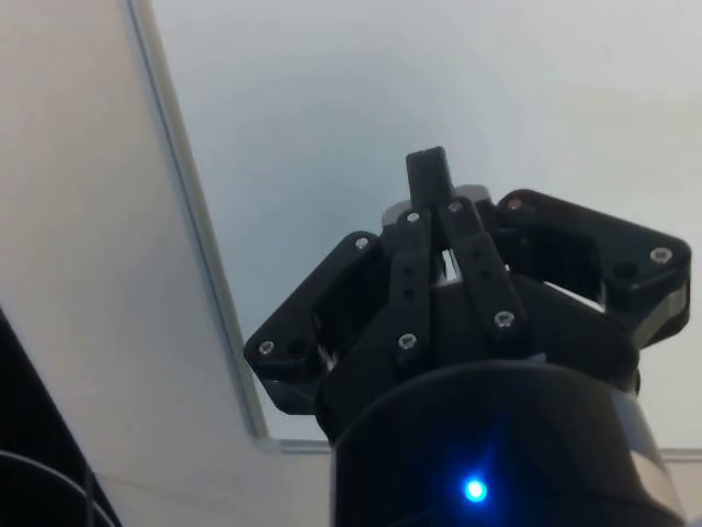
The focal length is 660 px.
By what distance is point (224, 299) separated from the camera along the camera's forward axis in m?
0.464

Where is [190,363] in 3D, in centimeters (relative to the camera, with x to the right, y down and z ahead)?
(-12.5, 6.8, 51.4)

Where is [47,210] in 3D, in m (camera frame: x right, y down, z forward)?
(-0.195, -0.042, 0.430)

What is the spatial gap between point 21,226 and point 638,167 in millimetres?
380

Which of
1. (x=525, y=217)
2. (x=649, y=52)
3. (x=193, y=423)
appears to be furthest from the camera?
(x=193, y=423)

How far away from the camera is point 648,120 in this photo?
1.117ft

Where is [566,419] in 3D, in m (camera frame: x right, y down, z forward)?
(0.035, 0.023, 0.109)

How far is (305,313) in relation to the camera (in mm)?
167

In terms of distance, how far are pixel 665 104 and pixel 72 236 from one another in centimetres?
36.1

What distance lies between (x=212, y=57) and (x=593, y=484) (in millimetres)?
308

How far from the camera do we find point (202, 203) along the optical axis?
0.409 m

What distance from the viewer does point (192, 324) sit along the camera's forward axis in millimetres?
485

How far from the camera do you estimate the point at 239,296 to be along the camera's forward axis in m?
0.461

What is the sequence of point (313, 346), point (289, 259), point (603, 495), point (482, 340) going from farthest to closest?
point (289, 259) > point (313, 346) > point (482, 340) > point (603, 495)

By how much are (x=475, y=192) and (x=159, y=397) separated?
1.369 feet

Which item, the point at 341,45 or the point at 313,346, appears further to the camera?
the point at 341,45

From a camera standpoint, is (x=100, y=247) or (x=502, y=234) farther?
(x=100, y=247)

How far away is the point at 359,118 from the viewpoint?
1.179ft

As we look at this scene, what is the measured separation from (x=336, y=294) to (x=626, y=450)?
0.087m

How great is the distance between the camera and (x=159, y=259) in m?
0.446

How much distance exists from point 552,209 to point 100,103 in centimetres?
28.7

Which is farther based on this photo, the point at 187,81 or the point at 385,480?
the point at 187,81

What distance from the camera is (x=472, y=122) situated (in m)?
0.353
